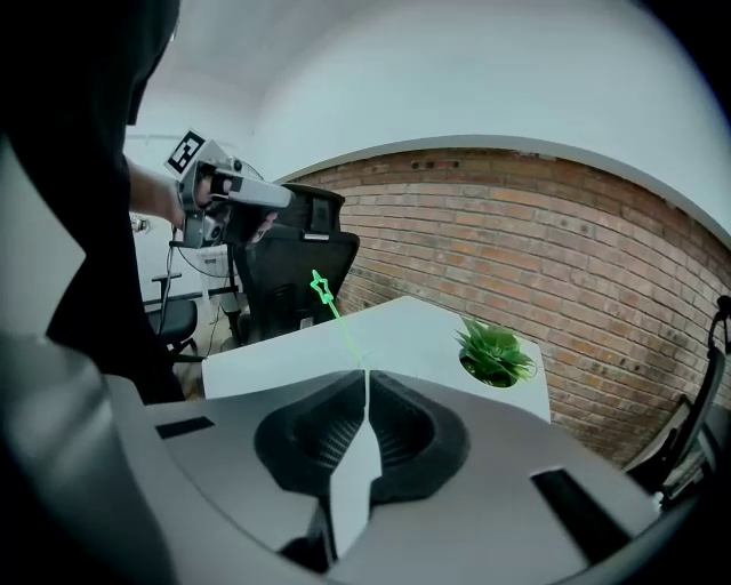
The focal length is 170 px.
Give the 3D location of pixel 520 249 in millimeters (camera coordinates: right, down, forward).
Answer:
(570, -148, 512)

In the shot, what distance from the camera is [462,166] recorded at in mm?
580

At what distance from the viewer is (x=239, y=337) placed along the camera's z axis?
78.7 centimetres

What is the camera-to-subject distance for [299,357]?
363 millimetres

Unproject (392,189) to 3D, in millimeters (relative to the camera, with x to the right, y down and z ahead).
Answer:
(129, -512, 808)

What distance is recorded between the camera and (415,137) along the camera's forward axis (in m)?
0.557

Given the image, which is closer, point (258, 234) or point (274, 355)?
point (258, 234)

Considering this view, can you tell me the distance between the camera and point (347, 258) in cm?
79.1

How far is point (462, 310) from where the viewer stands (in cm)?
69.3

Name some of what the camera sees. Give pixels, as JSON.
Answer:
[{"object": "star stick", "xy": [332, 310]}, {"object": "brick wall", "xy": [571, 241]}]

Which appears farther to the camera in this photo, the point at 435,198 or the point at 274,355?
the point at 435,198

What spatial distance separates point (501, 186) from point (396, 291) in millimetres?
665

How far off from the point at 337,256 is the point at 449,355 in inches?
22.38

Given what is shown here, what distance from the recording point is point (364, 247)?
98.0 cm

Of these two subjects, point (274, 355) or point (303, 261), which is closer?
point (274, 355)

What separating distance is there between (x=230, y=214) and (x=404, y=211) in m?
0.749

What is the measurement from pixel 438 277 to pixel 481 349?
543 millimetres

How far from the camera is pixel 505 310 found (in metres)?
0.577
